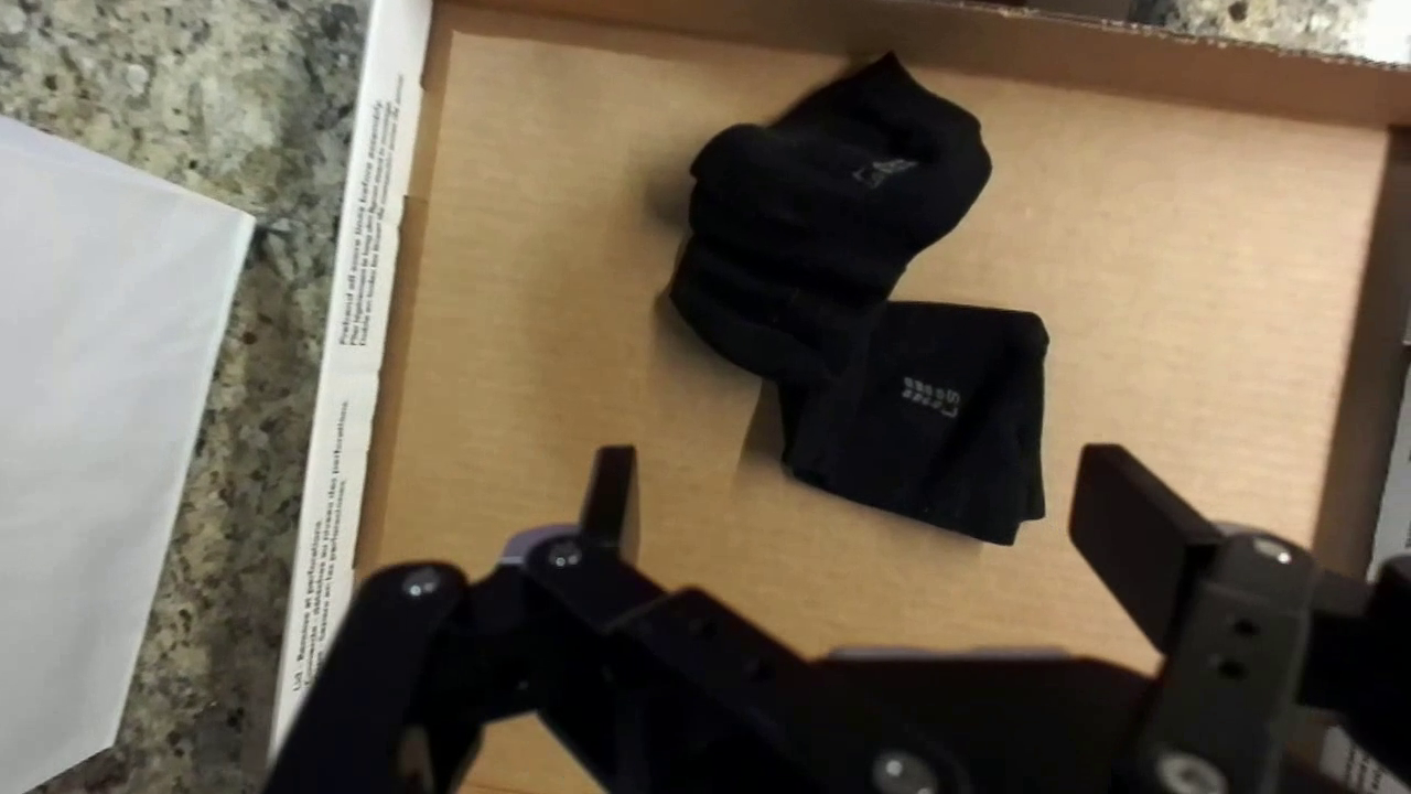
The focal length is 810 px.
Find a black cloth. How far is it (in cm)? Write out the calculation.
Location: (913, 439)
Opposite edges: (783, 419), (1041, 425)
Size in the image = √((1041 − 783)² + (425 − 419)²) = 258 px
True size ≈ 9.8 cm
Depth = focal length × true size / size in the image = 810 × 9.8 / 258 = 30.8 cm
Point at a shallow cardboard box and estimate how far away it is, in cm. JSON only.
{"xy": [1187, 218], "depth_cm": 31.1}
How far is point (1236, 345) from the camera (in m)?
0.314
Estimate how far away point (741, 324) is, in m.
0.306
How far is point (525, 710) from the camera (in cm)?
11.7
